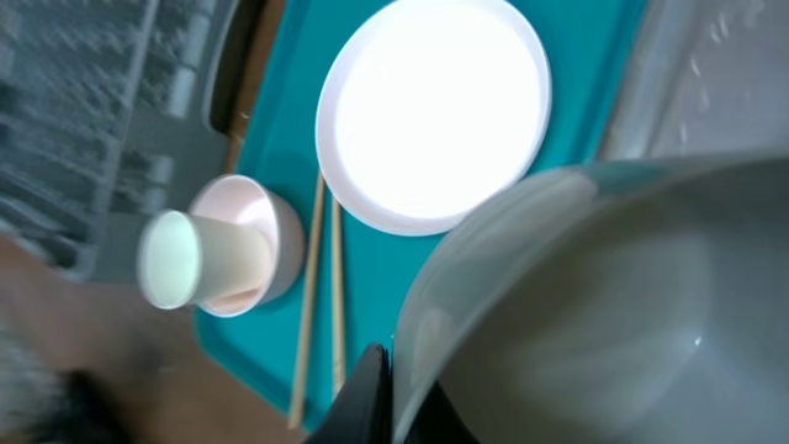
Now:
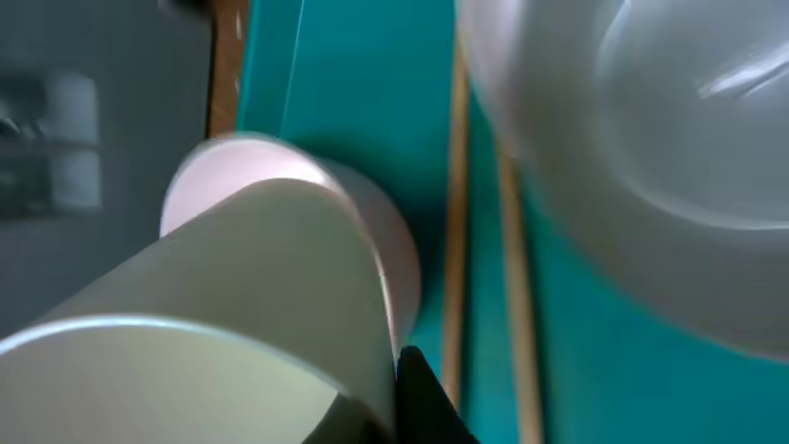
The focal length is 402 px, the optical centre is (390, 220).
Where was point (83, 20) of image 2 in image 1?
[177, 132]
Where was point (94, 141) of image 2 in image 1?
[167, 183]
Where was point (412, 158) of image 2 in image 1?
[309, 199]
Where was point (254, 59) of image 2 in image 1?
[248, 154]
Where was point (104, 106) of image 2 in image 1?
[175, 168]
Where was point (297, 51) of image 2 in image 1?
[268, 151]
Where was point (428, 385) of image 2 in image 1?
on the gripper
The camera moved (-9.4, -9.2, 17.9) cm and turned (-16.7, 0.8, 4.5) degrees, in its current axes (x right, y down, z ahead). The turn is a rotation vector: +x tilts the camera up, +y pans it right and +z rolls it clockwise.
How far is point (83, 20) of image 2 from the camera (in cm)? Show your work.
In image 1: (177, 132)
Lens distortion: small
Without the rotation = (177, 132) rotated by (16.7, -0.8, -4.5) degrees = (134, 16)
Shift in x = 134 - 83 = 51 px
Pixels from centre = 134 - 390 = -256 px
Depth = (focal length * move right - pixels from centre * move ahead) / shift = (402 * (-9.4) - (-256) * 17.9) / 51 = (-3778.8 - (-4582.4)) / 51 = 803.6 / 51 = 15.8 cm
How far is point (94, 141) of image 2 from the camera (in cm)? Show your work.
In image 1: (167, 183)
Lens distortion: small
Without the rotation = (167, 183) rotated by (16.7, -0.8, -4.5) degrees = (137, 77)
Shift in y = 77 - 141 = -64 px
Pixels from centre = 77 - 220 = -143 px
Depth = (focal length * move down - pixels from centre * move ahead) / shift = (402 * (-9.2) - (-143) * 17.9) / (-64) = (-3698.4 - (-2559.7)) / (-64) = -1138.7 / (-64) = 17.8 cm
